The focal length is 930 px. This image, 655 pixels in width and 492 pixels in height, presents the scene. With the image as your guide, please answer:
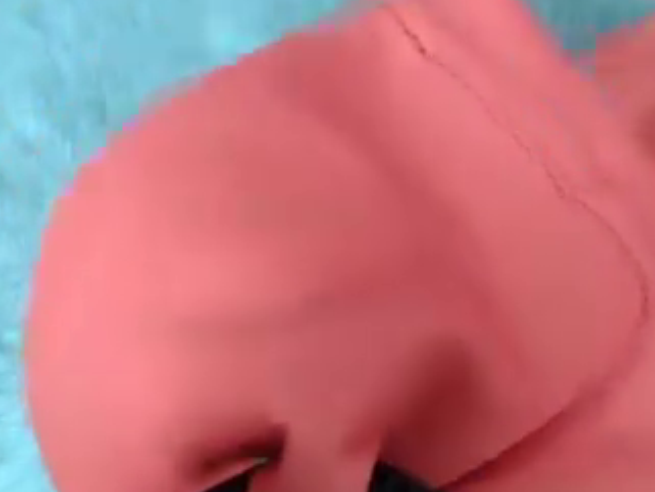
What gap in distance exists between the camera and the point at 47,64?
0.579 feet

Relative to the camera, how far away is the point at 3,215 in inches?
7.40

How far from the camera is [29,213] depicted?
0.617ft

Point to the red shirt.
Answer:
[368,286]

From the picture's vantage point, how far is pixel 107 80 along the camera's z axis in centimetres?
17.8

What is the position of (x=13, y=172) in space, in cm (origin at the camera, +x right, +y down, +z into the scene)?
(-6.1, -1.4, 18.5)

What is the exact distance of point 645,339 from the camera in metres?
0.182

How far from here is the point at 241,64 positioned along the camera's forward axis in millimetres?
164

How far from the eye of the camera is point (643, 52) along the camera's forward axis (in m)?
0.171

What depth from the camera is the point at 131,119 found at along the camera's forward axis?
7.12 inches
